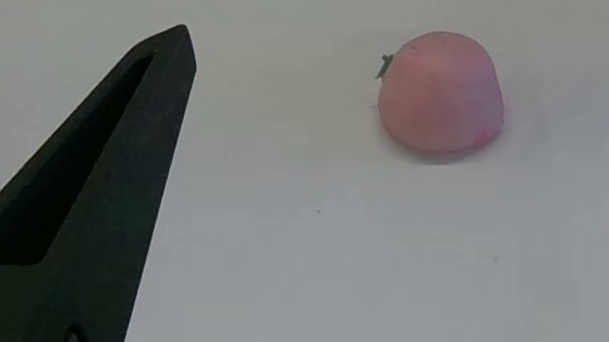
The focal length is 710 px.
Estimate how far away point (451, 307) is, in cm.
27.1
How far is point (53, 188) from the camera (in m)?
0.086
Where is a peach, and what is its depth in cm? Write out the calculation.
Position in the image: (440, 93)
Endpoints: (378, 108), (497, 79)
Size in the image = √((497 - 378)² + (108 - 79)²) = 122 px
Real size ≈ 5.5 cm
Distance = focal length × real size / size in the image = 710 × 5.5 / 122 = 32.0 cm
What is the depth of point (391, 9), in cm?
41.2
